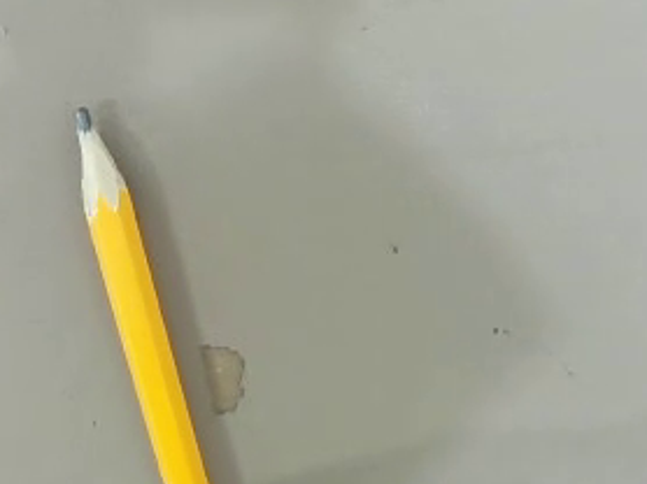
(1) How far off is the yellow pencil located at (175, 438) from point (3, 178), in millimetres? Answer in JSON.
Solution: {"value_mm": 51}
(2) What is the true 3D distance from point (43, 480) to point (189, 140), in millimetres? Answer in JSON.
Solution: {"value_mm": 65}
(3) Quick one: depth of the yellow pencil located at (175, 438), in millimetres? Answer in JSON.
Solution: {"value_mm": 134}
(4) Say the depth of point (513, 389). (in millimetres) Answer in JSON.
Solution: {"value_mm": 143}
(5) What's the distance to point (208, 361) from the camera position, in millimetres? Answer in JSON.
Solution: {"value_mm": 137}
